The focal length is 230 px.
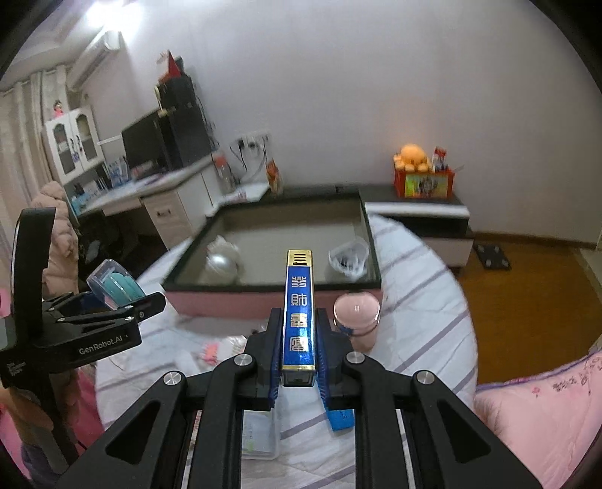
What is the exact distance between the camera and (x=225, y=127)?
1301 mm

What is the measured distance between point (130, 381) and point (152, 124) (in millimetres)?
1639

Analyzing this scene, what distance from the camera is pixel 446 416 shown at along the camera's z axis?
45mm

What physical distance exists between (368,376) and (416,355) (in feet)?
0.600

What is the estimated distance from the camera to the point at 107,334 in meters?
0.108

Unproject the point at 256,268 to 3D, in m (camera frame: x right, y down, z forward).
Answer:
(-0.062, 0.017, 0.357)

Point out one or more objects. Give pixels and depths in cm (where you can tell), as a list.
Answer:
- pink jar [357,315]: 20.6 cm
- slim blue-and-gold box [299,311]: 10.6 cm
- pink quilt [546,413]
- silver ball [221,264]: 31.9 cm
- low cabinet [417,211]: 101.6 cm

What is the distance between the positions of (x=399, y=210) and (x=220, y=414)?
1153 mm

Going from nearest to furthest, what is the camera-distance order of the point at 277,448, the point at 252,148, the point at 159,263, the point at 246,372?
the point at 246,372 < the point at 277,448 < the point at 159,263 < the point at 252,148

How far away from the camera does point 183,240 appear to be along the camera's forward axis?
126.0cm

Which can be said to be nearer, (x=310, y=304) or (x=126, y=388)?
(x=310, y=304)

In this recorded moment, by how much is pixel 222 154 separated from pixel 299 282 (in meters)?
1.539

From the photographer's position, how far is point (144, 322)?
298mm

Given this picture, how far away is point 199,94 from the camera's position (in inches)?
45.82

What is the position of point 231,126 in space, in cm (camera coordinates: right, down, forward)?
(-41.9, -84.9, 129.5)

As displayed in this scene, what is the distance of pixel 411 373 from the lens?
0.616ft

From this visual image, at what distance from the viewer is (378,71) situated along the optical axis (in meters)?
0.909

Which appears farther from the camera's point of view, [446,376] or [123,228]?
[123,228]
